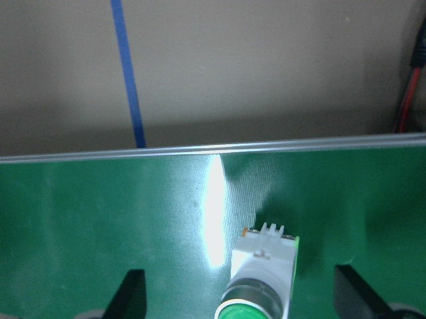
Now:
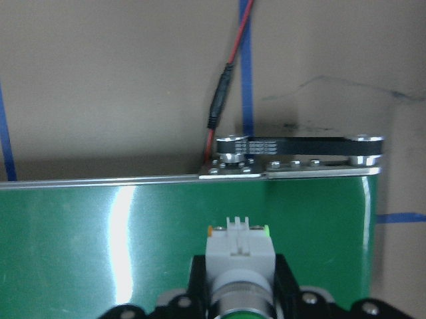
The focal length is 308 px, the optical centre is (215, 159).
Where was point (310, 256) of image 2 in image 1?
out of view
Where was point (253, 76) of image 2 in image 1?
out of view
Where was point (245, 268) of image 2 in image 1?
moved
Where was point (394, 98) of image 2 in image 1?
out of view
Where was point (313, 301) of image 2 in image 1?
on the gripper
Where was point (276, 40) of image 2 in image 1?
out of view
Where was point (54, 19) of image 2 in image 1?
out of view
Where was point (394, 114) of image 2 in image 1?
out of view
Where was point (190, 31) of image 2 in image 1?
out of view
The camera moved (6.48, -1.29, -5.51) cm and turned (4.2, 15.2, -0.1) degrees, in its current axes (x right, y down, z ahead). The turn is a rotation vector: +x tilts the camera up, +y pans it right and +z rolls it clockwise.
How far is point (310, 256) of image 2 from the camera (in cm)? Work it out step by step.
In image 1: out of view, so can't triangulate
Estimated depth ≈ 22.0 cm
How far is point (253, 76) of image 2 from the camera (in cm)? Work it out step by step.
In image 1: out of view, so can't triangulate
Estimated depth ≈ 26.2 cm
